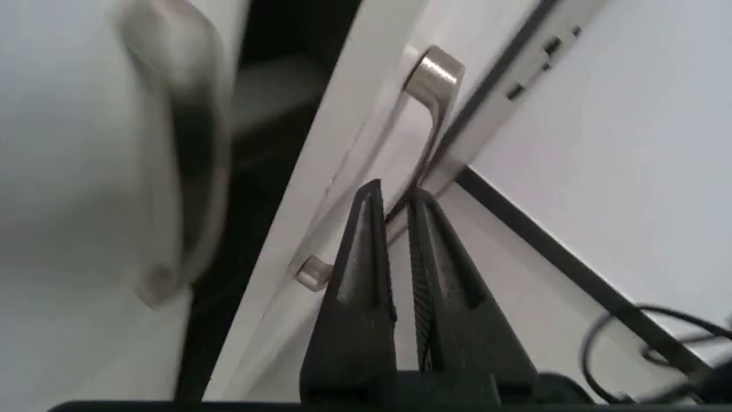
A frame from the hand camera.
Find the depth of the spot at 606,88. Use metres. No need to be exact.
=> 0.79 metres
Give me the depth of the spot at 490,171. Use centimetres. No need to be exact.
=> 92 centimetres
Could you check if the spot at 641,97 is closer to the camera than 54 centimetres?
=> no
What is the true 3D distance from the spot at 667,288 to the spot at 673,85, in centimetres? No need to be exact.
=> 46 centimetres
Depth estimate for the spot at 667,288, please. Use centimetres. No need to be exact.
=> 85 centimetres
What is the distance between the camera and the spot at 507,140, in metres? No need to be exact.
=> 0.89 metres
